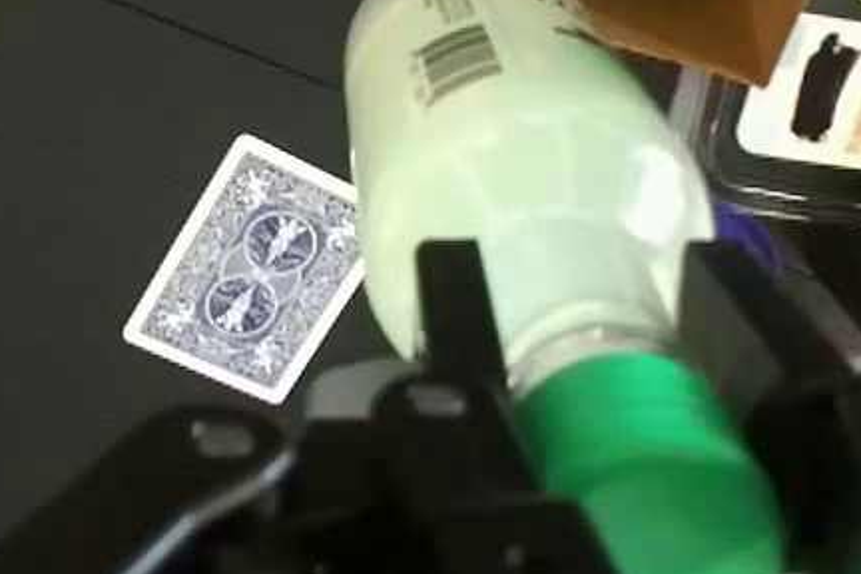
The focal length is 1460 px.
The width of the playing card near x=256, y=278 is 63 mm.
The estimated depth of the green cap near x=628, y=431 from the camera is 134 mm.
